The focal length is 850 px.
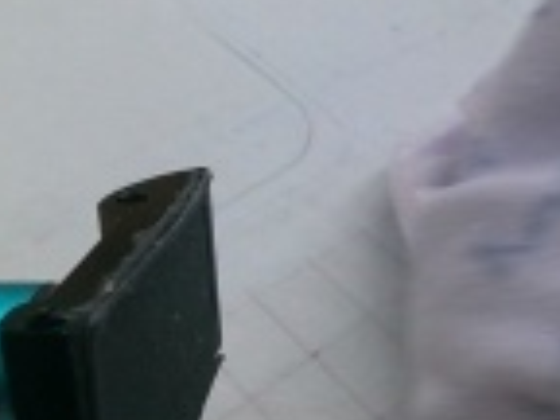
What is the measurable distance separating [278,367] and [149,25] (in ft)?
0.515

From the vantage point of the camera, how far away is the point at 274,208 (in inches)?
9.83

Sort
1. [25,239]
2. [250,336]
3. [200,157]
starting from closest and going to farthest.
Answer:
1. [250,336]
2. [25,239]
3. [200,157]

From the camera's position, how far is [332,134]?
10.81 inches

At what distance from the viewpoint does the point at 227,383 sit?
20.7cm

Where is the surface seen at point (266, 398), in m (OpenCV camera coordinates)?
(-0.002, 0.045, 0.204)

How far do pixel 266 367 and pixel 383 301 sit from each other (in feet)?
0.122

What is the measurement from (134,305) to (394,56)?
0.243m

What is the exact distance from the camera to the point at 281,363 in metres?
0.211

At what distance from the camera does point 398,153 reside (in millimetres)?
268

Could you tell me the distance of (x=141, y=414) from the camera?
0.082 m

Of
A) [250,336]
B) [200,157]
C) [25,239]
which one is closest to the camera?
[250,336]

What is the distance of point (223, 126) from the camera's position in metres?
0.276

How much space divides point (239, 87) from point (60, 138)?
60mm

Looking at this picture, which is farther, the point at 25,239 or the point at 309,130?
the point at 309,130

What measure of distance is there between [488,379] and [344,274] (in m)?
0.088

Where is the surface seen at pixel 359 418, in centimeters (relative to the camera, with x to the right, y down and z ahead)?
(1.9, 4.9, 20.0)

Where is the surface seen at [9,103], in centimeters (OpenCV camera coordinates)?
(-8.4, -3.4, 28.2)

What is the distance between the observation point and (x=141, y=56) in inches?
11.92

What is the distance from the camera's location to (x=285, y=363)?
21.1 cm

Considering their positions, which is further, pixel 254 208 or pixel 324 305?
pixel 254 208

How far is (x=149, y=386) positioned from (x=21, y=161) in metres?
0.192

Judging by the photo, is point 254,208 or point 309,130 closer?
point 254,208
